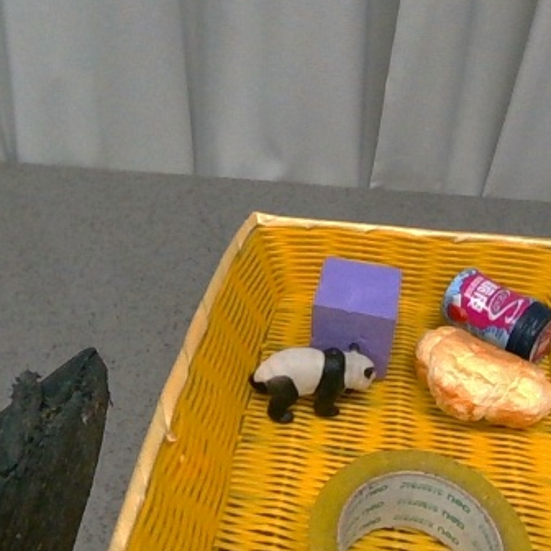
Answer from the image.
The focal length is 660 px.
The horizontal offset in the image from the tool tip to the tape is 5.0 cm to the right.
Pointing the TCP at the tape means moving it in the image down.
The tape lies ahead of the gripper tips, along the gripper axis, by 16.8 cm.
